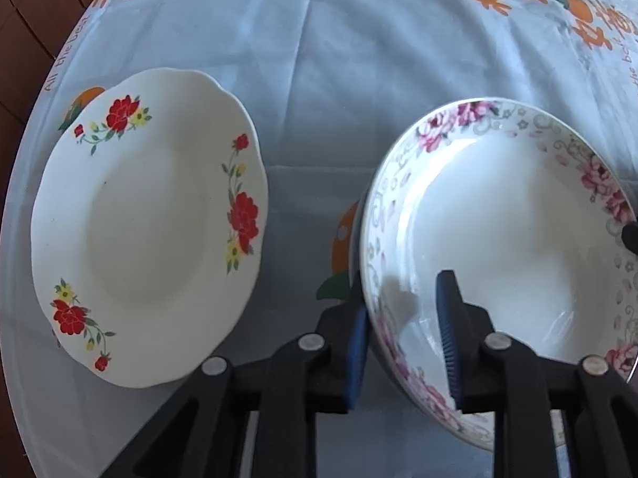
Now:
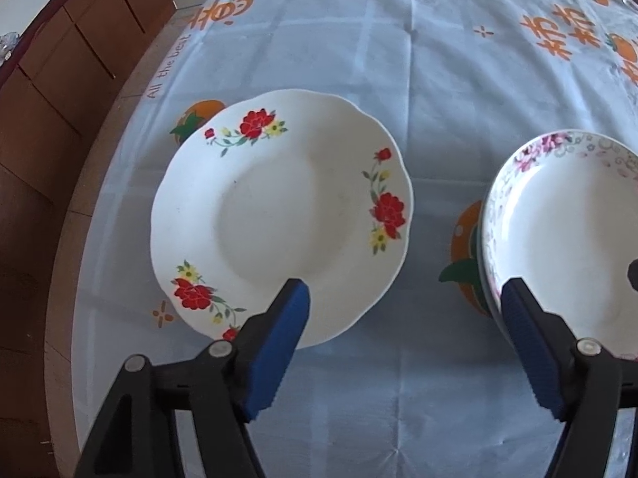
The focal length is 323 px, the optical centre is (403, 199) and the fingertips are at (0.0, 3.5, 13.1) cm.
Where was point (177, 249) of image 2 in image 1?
[54, 266]
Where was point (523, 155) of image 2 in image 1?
[429, 127]
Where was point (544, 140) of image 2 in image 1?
[461, 109]
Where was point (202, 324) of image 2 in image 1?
[78, 352]
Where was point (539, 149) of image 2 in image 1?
[453, 120]
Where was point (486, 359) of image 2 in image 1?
[382, 391]
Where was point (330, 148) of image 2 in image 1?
[192, 137]
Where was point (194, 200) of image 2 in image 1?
[67, 209]
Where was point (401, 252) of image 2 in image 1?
[253, 271]
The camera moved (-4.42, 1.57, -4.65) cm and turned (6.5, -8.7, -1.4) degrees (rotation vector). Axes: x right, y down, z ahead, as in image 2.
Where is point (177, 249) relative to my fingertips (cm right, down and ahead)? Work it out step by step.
In image 1: (54, 266)
Lens distortion: too large to triangulate
Depth by eye: about 17.3 cm
Right of the camera: about -14.9 cm
Down from the camera: about 3.3 cm
From the fingertips = (right, down, depth) - fingertips = (-14.9, 3.3, 17.3) - (0.0, 3.5, 13.1) = (-14.9, -0.2, 4.2) cm
Between the fingers? no
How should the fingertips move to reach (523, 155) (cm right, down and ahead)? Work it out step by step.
In image 1: (429, 127)
Lens distortion: too large to triangulate
Depth by eye: about 19.9 cm
Right of the camera: about 7.8 cm
Down from the camera: about -2.9 cm
From the fingertips = (right, down, depth) - fingertips = (7.8, -2.9, 19.9) - (0.0, 3.5, 13.1) = (7.8, -6.4, 6.8) cm
Between the fingers? no
